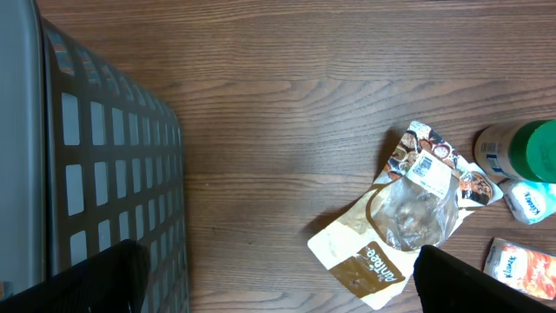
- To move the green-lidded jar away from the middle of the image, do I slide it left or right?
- right
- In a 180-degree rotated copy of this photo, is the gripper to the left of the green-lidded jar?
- no
